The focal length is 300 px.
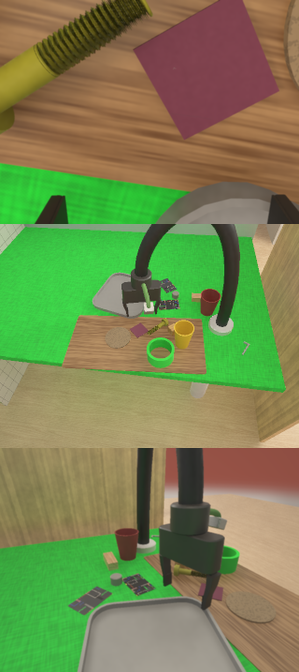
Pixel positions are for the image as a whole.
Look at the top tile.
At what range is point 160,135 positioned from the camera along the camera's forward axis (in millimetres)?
153

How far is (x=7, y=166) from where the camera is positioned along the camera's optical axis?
0.515 ft

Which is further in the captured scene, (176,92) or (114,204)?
(114,204)

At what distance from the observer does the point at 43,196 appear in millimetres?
164

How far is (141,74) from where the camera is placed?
142 millimetres

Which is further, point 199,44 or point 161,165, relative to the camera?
point 161,165

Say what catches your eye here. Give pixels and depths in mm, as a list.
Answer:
- tile [208, 66]: 140 mm
- bolt [33, 70]: 115 mm

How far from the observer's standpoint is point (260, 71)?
0.467ft

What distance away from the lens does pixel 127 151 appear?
15.5 cm

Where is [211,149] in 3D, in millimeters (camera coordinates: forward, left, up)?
(158, -33, -20)

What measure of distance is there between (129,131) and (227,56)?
0.196 feet

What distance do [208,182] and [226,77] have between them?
0.197ft

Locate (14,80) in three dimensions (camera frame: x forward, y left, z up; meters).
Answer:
(0.116, 0.053, 0.013)

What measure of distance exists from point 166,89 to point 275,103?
5.7cm

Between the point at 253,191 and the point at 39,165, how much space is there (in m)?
0.114

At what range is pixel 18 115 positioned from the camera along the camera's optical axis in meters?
0.145

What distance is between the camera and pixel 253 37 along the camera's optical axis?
0.448 feet
